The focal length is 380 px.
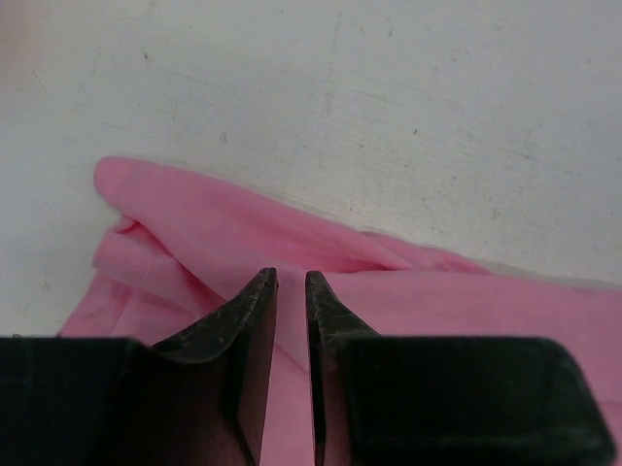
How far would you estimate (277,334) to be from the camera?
0.661 ft

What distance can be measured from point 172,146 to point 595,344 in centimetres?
26.8

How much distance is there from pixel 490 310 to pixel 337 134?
0.434 ft

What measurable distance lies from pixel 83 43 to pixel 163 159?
82 mm

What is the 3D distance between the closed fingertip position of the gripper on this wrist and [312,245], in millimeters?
61

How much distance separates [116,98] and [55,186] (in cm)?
5.9

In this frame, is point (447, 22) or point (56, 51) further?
point (447, 22)

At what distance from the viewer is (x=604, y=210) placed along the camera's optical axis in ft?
0.771

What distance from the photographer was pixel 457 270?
21.7 centimetres

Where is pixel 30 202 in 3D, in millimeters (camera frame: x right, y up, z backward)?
(-149, 19, -206)

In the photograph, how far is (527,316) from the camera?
0.215 metres

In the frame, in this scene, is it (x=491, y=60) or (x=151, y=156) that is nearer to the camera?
(x=151, y=156)

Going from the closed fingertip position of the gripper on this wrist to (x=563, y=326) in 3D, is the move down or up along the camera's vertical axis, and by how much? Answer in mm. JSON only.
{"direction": "down", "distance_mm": 35}

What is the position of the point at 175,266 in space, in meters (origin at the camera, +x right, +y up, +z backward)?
(-0.068, -0.016, -0.201)

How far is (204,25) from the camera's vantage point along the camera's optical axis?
0.222 metres

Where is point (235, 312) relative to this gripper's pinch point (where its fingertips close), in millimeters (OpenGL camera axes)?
(-15, -6, 37)

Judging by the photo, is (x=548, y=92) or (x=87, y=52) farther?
(x=548, y=92)

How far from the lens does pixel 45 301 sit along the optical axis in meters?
0.203

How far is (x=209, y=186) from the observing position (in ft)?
0.678

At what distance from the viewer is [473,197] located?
22.8cm

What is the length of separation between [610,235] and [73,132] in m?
0.325

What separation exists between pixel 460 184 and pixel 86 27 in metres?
0.235

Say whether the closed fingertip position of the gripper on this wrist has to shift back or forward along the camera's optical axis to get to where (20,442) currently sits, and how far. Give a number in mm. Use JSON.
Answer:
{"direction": "back", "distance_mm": 112}

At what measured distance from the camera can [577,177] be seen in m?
0.235

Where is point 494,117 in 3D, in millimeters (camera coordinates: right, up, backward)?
(117, 73, -233)
